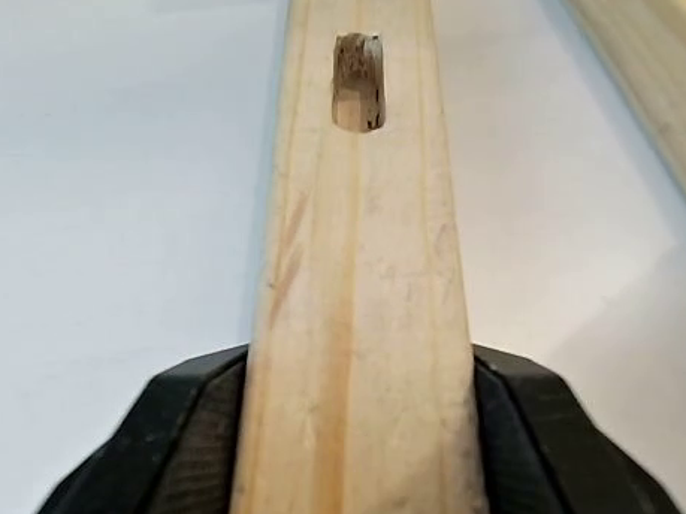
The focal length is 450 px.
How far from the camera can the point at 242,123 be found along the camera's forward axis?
161mm

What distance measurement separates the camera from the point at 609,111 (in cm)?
15.4

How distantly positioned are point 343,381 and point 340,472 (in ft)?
0.050

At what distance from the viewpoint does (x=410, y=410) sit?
0.236ft

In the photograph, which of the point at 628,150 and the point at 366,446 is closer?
the point at 366,446

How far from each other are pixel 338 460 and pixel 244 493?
0.050 ft

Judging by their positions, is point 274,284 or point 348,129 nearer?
point 274,284

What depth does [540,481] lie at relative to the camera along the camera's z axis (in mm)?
52

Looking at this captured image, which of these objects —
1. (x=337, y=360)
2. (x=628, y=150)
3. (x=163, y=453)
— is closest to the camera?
(x=163, y=453)

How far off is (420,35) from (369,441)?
0.111 metres

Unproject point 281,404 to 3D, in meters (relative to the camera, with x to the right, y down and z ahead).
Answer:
(-0.010, 0.025, 0.074)

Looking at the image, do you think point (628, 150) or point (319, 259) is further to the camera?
point (628, 150)

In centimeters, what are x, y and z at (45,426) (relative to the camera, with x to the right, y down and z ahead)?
(-7.0, 4.0, 10.3)

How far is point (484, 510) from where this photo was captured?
0.205 ft

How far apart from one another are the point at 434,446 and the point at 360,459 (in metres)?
0.012

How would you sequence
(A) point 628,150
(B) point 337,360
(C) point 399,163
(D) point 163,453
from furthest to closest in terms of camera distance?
(A) point 628,150, (C) point 399,163, (B) point 337,360, (D) point 163,453

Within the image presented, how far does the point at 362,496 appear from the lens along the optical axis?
0.065 m

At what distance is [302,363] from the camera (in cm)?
7.8

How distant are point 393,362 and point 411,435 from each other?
1.3 cm

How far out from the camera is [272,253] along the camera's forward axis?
0.091 metres

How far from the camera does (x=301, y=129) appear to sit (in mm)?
111

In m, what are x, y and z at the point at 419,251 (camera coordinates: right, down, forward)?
(0.015, -0.001, 0.091)
